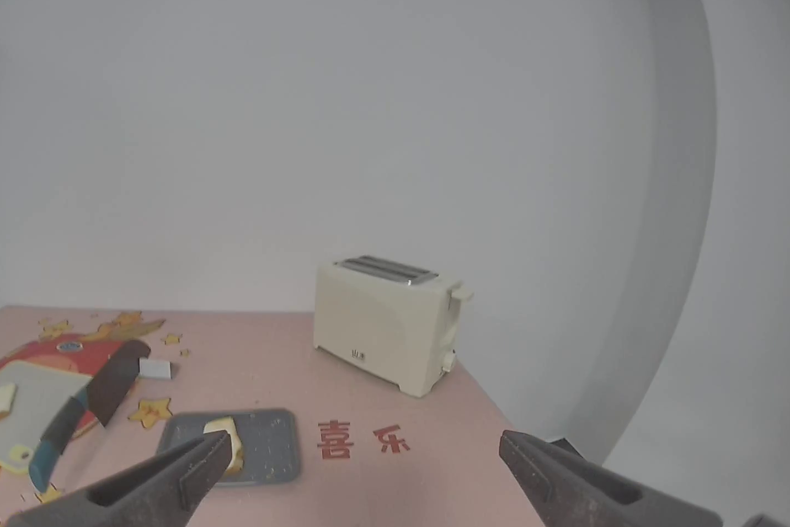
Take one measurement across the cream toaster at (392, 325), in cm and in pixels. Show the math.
True span ≈ 23.1 cm
Edges: (315, 305), (454, 342)
Apparent span = √((454 − 315)² + (342 − 305)²) = 144 px
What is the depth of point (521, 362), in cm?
87.5
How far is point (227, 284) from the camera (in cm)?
59.8
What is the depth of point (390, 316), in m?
0.399
